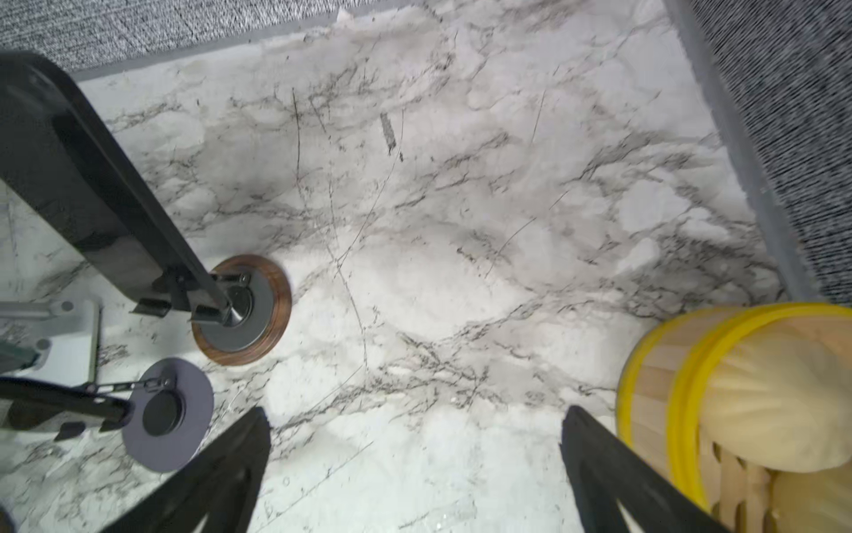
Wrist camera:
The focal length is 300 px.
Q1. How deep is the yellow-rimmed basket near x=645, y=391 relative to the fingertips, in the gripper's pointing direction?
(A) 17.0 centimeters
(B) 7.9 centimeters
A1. (B) 7.9 centimeters

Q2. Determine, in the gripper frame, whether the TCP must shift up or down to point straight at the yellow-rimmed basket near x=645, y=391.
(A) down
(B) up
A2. (A) down

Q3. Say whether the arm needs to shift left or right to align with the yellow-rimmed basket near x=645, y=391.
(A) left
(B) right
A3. (B) right

